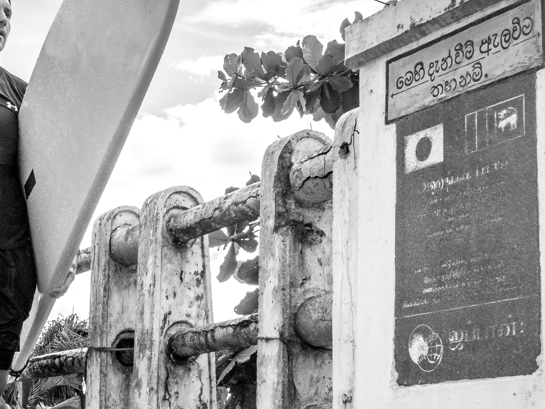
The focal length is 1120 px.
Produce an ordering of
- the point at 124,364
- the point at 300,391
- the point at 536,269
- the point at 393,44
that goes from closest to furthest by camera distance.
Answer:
the point at 536,269, the point at 393,44, the point at 300,391, the point at 124,364

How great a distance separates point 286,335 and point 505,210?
49.2 inches

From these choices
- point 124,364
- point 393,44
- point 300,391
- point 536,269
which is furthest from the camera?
point 124,364

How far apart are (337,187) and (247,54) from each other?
2429 mm

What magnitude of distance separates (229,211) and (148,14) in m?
0.85

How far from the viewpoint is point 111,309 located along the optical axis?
5050mm

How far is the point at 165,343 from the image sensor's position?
4.54m

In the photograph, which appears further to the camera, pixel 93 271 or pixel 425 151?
pixel 93 271

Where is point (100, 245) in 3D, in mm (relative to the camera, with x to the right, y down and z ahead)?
(-805, 194, 5222)

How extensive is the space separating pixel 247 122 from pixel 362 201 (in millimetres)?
2818

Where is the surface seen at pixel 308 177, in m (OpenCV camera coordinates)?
(0.12, -0.09, 3.85)

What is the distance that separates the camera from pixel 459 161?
114 inches

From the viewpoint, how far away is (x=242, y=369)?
5.18 m

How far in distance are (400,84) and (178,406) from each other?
1.94 meters

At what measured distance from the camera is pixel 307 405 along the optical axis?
3.77 meters

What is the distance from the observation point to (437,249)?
2.92 meters

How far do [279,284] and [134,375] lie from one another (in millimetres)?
1129

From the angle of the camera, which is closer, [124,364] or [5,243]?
[5,243]

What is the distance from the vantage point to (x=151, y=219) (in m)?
4.68

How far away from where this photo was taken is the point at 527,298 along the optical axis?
8.61 ft

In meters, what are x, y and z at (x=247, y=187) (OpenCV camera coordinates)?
(-0.10, -0.06, 4.37)

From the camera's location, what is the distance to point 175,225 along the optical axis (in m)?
4.62
